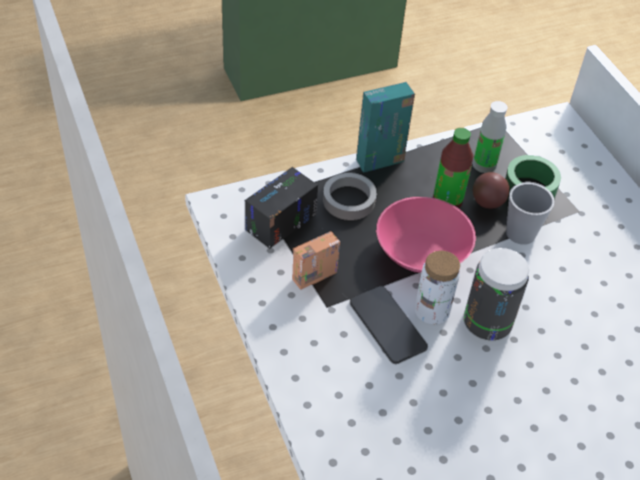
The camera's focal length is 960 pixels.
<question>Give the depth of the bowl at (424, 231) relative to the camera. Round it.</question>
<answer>~1.7 m.</answer>
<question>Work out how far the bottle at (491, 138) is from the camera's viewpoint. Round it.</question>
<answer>~1.8 m.</answer>
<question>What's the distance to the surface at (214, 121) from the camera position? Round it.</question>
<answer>~3.3 m.</answer>
